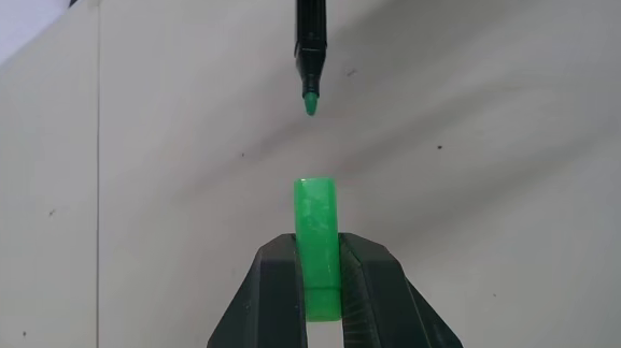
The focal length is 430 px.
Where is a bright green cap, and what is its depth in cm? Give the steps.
Location: (315, 230)
Edges: (313, 179), (321, 321)
Span in pixels = √((321 − 313)² + (321 − 179)²) = 142 px
True span ≈ 3.2 cm
Distance = focal length × true span / span in pixels = 430 × 3.2 / 142 = 9.7 cm
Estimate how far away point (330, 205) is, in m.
0.096
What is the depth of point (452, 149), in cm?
18.7
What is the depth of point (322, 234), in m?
0.094
